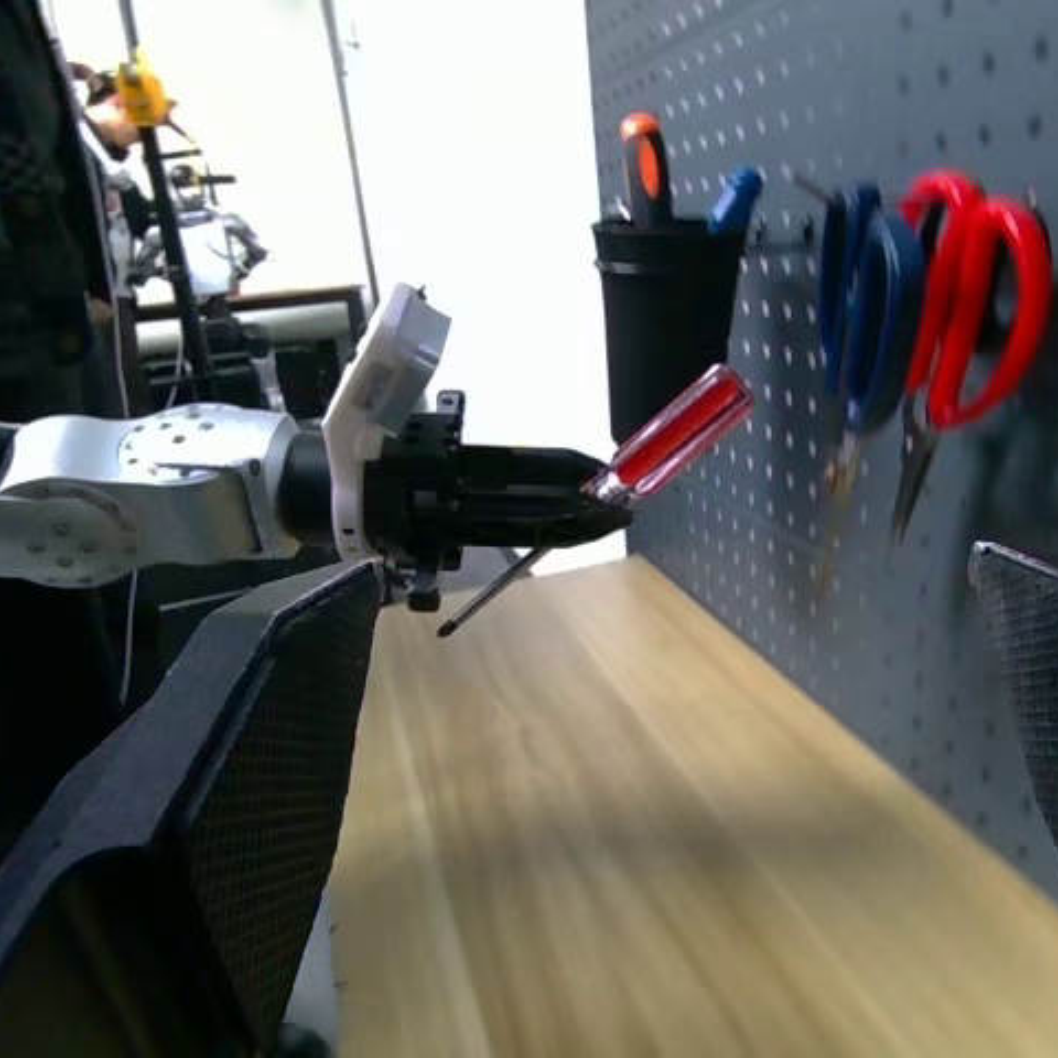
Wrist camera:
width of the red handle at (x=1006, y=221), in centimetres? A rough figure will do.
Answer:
~3 centimetres
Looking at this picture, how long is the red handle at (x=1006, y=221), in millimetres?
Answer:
~72 millimetres
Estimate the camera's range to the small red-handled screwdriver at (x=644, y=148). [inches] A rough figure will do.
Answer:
~17 inches
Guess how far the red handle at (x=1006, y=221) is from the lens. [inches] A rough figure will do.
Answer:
~11 inches
